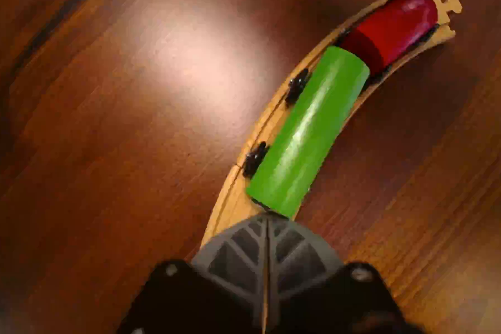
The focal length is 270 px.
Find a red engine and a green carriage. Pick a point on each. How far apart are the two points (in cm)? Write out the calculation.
Red engine: at (393, 30), depth: about 11.4 cm
Green carriage: at (309, 130), depth: about 10.8 cm
Difference across the image: about 5.9 cm
Depth difference = 11.4 - 10.8 = 0.6 cm
Straight-line distance = sqrt(difference across the image^2 + depth difference^2) = sqrt(5.9^2 + 0.6^2) = 5.9 cm
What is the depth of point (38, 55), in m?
0.14
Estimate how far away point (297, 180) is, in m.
0.11
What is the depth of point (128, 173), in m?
0.14
